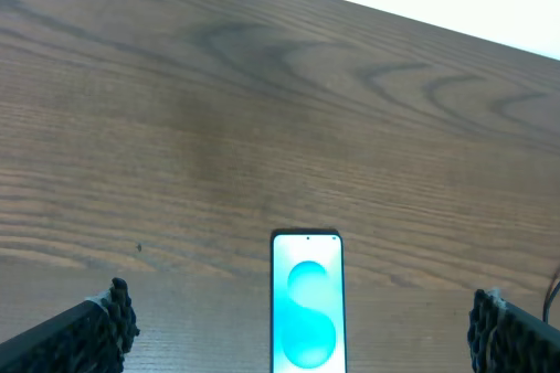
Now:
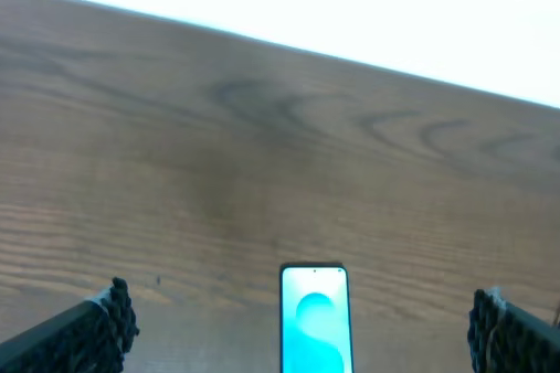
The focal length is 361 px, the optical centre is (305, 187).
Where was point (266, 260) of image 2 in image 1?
[256, 226]
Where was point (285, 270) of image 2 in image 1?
[276, 238]
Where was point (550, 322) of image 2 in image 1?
[545, 292]
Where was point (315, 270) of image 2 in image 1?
[308, 238]
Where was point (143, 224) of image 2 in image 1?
[120, 187]
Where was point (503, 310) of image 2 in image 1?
on the gripper
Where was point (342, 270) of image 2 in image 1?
[337, 238]
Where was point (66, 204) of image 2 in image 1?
[32, 164]
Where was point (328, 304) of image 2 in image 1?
[321, 272]
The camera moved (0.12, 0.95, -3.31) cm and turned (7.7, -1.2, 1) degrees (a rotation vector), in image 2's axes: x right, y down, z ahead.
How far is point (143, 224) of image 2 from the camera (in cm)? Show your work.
In image 1: (120, 187)
Lens distortion: small
With the camera's turn undone = (120, 187) rotated by (-7.7, 1.2, -1) degrees = (128, 239)
Disparity in x = 128 - 143 = -15 px
Pixels from centre = 128 - 305 = -177 px
Depth = (focal length · move right - pixels from centre · move ahead) / disparity = (361 · 0.12 - (-177) · (-3.31)) / (-15) = (43.32 - 585.87) / (-15) = -542.55 / (-15) = 36.2 cm
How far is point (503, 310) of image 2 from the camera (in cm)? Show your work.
In image 1: it moves with the camera, so can't triangulate
Estimated depth ≈ 8.5 cm
